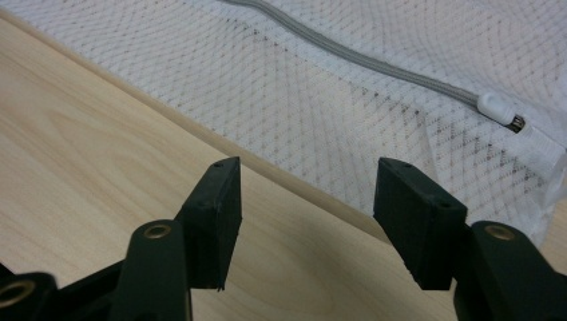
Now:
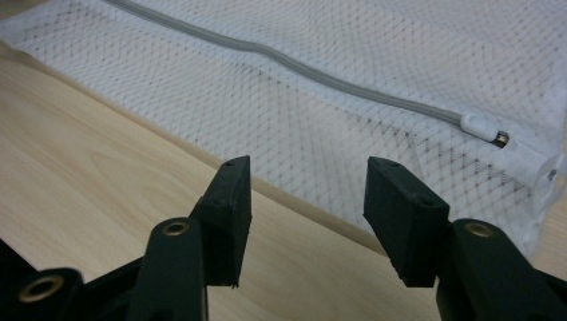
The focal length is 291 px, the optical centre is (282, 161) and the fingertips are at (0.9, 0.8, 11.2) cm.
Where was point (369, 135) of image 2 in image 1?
[375, 111]
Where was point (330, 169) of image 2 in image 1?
[332, 146]
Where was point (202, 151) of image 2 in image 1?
[186, 119]
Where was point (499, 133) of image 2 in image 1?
[515, 116]
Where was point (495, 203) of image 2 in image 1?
[505, 191]
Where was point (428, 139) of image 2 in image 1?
[440, 119]
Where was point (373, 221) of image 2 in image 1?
[384, 222]
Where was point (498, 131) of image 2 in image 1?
[514, 115]
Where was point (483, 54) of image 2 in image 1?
[499, 29]
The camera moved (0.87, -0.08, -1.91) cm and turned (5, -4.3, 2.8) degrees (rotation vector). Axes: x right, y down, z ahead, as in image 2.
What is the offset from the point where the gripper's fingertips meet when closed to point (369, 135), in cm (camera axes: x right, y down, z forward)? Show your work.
Match in image 1: (375, 111)
Lens distortion: small
Without the rotation = (375, 111) rotated by (-5, 4.3, -2.8) degrees = (396, 131)
Shift in x = 396 − 369 = 27 px
Pixels from centre = 396 − 282 = 114 px
Depth = (focal length × move right − pixels from centre × move ahead) ÷ shift = (291 × 0.87 − 114 × (-1.91)) ÷ 27 = (253.17 − (-217.74)) ÷ 27 = 470.91 ÷ 27 = 17.4 cm
Right of the camera = (x − centre x) × depth ÷ focal length = (369 − 282) × 17.4 ÷ 291 = 5.2 cm
Down from the camera = (y − centre y) × depth ÷ focal length = (135 − 161) × 17.4 ÷ 291 = -1.6 cm
Offset = (right, down, depth) − fingertips = (5.2, -1.6, 17.4) − (0.9, 0.8, 11.2) = (4.3, -2.4, 6.2) cm
Would the fingertips close on that exact spot? no
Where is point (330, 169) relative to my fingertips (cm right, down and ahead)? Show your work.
Match in image 1: (332, 146)
Lens distortion: small
Without the rotation = (332, 146) rotated by (-5, 4.3, -2.8) degrees = (355, 168)
Shift in x = 355 − 330 = 25 px
Pixels from centre = 355 − 282 = 73 px
Depth = (focal length × move right − pixels from centre × move ahead) ÷ shift = (291 × 0.87 − 73 × (-1.91)) ÷ 25 = (253.17 − (-139.43)) ÷ 25 = 392.6 ÷ 25 = 15.7 cm
Right of the camera = (x − centre x) × depth ÷ focal length = (330 − 282) × 15.7 ÷ 291 = 2.6 cm
Down from the camera = (y − centre y) × depth ÷ focal length = (169 − 161) × 15.7 ÷ 291 = 0.4 cm
Offset = (right, down, depth) − fingertips = (2.6, 0.4, 15.7) − (0.9, 0.8, 11.2) = (1.7, -0.4, 4.5) cm
Would the fingertips close on that exact spot? no
